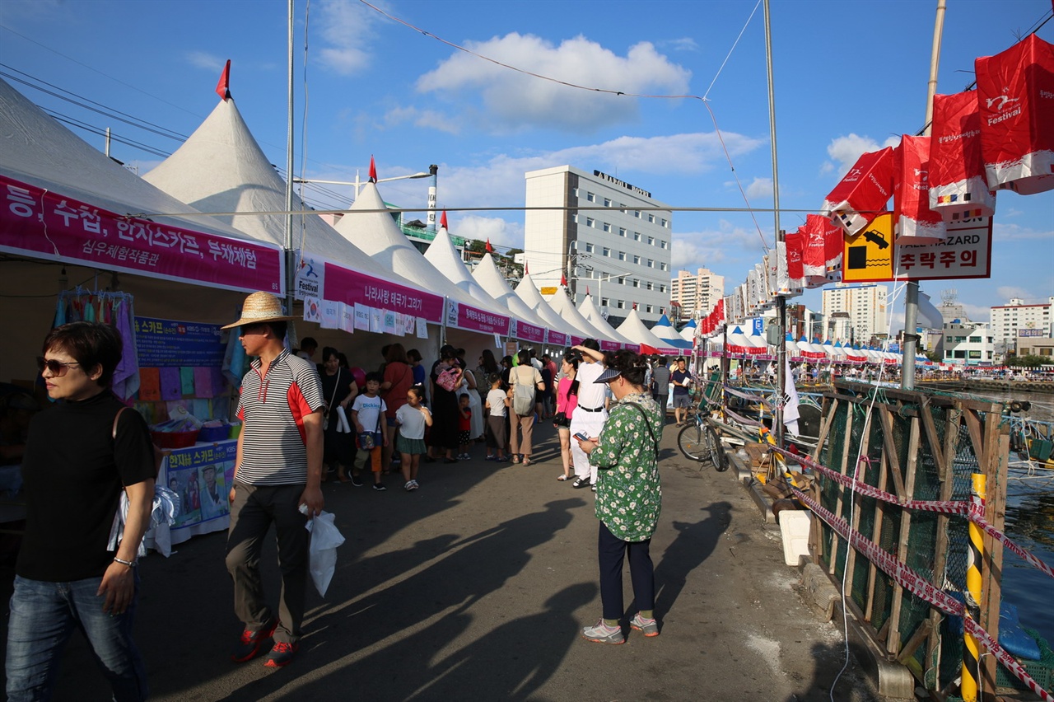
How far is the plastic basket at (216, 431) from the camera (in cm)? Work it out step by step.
Endpoints: (198, 434), (230, 429)
Real size ≈ 31.6 cm
Size in the image = sqrt((230 - 198)^2 + (434 - 429)^2) = 32 px
Focal length ≈ 610 px
Depth = focal length * real size / size in the image = 610 * 31.6 / 32 = 602.4 cm
